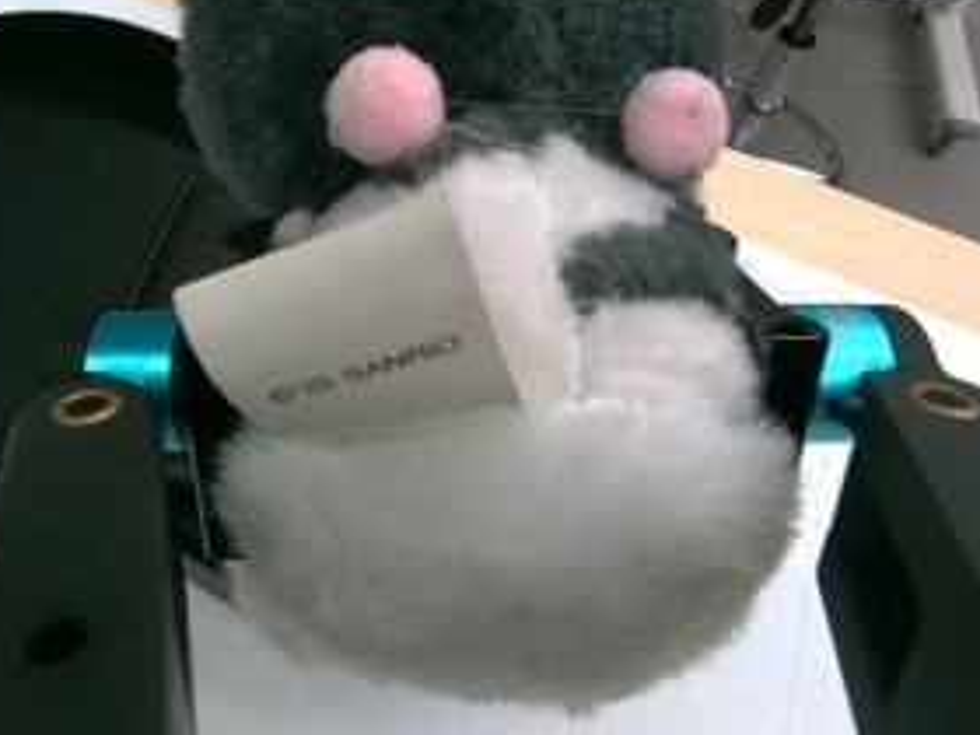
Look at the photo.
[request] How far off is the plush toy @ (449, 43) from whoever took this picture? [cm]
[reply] 8.5 cm
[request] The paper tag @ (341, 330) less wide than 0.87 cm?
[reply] no
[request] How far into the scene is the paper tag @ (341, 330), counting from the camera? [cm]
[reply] 7.5 cm
